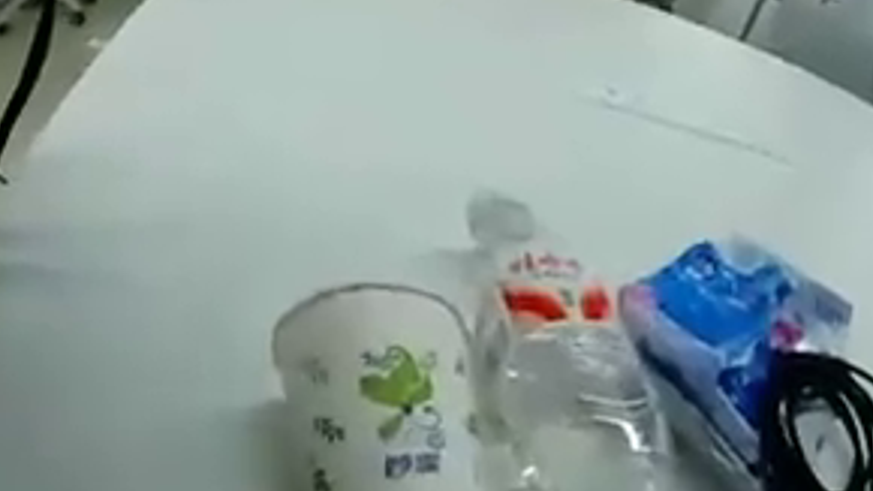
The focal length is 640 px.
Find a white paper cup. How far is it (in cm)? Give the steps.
Pixel: (371, 356)
Opposite edges: (290, 437), (470, 417)
Span in the image = sqrt((470 - 290)^2 + (437 - 417)^2) = 181 px
True span: about 5.7 cm
Distance from the camera = focal length * true span / span in the image = 640 * 5.7 / 181 = 20.2 cm
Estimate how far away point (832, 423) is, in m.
0.331
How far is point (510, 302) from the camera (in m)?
0.257
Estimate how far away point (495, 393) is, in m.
0.262
